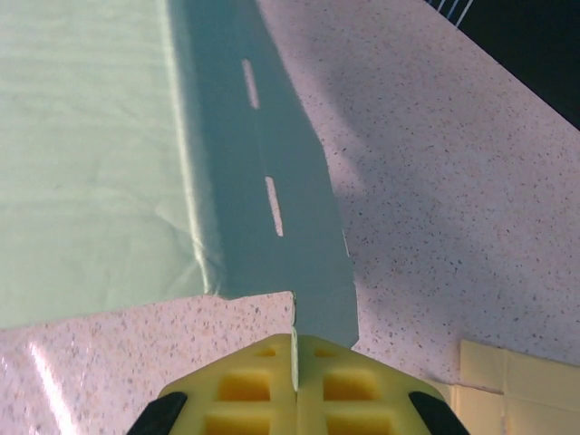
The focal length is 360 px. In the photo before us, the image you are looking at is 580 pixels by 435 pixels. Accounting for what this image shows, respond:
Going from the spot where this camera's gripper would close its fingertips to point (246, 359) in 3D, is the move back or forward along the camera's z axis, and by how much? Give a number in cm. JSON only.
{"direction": "back", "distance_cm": 1.7}

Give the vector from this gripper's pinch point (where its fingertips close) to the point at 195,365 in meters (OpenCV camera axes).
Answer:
(-0.083, 0.089, 0.208)

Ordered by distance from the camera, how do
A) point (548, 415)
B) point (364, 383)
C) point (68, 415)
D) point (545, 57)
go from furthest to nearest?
point (545, 57), point (548, 415), point (68, 415), point (364, 383)

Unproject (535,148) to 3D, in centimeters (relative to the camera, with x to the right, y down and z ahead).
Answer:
(29.2, -8.7, 42.1)

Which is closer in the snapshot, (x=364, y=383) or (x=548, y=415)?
(x=364, y=383)

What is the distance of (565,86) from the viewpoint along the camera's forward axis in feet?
1.39

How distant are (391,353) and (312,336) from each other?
0.26 meters

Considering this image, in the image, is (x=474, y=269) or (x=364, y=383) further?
(x=474, y=269)

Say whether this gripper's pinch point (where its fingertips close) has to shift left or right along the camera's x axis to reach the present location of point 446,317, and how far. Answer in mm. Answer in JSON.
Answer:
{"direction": "right", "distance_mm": 145}

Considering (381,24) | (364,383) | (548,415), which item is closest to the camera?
(364,383)

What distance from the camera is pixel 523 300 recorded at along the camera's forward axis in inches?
13.55

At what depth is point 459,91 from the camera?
447 mm

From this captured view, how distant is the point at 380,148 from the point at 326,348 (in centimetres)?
35.5

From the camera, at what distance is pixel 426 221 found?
0.37 meters

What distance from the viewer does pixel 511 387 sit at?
0.31m

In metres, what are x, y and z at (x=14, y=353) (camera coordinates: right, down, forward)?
(-0.232, 0.111, 0.294)

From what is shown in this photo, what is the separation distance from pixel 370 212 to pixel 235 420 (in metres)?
0.33

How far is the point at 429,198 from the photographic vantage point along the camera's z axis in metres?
0.38

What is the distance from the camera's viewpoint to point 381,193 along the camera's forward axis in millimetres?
381

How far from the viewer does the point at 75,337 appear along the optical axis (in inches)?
11.91

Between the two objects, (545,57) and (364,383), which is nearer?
(364,383)

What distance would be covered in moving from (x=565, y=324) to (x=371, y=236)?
202mm

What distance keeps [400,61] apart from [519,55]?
150 mm

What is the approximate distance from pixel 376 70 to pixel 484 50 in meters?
0.16

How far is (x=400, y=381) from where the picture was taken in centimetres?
6.5

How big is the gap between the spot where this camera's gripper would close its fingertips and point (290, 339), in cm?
0.9

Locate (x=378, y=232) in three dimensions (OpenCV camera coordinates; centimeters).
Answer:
(8.9, 1.2, 36.3)
